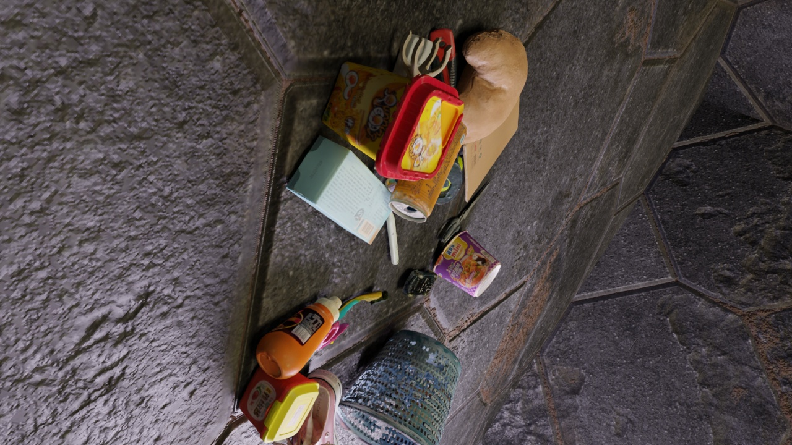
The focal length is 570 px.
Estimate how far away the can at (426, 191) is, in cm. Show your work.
Edges: (462, 122), (417, 222)
Physical span parallel to the image plane ≈ 14.9 cm
Span in pixels = √((462 - 417)² + (222 - 122)²) = 110 px
Depth = focal length · physical span / span in pixels = 570 · 14.9 / 110 = 77.2 cm
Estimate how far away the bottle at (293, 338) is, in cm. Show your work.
Edges: (335, 296), (269, 376)
Physical span parallel to the image plane ≈ 14.5 cm
Span in pixels = √((335 - 269)² + (376 - 296)²) = 104 px
Depth = focal length · physical span / span in pixels = 570 · 14.5 / 104 = 79.5 cm
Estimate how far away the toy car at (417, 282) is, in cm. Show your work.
Edges: (404, 282), (434, 282)
Physical span parallel to the image plane ≈ 5.7 cm
Span in pixels = 434 - 404 = 30 px
Depth = focal length · physical span / span in pixels = 570 · 5.7 / 30 = 108.3 cm
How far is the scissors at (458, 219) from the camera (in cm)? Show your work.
Edges: (490, 182), (438, 235)
Physical span parallel to the image plane ≈ 14.7 cm
Span in pixels = √((490 - 438)² + (235 - 182)²) = 74 px
Depth = focal length · physical span / span in pixels = 570 · 14.7 / 74 = 113.2 cm
